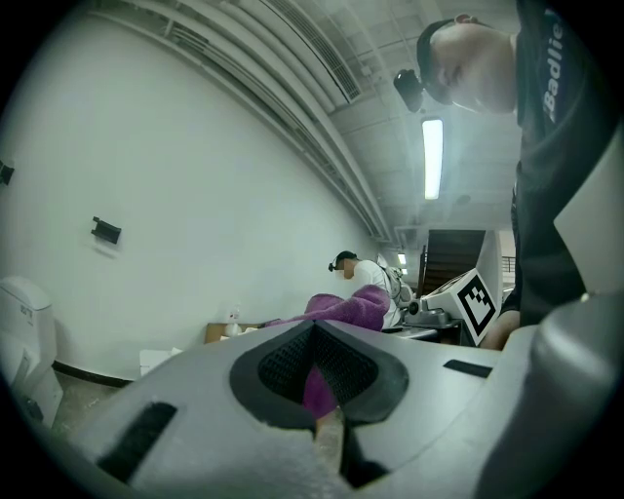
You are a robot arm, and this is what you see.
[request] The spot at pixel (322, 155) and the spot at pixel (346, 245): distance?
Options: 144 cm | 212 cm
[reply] 144 cm
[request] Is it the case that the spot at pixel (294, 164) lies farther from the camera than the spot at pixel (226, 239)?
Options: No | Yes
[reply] Yes
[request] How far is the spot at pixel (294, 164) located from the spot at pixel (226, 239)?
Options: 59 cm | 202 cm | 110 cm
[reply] 110 cm
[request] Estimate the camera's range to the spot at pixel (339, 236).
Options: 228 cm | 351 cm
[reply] 228 cm
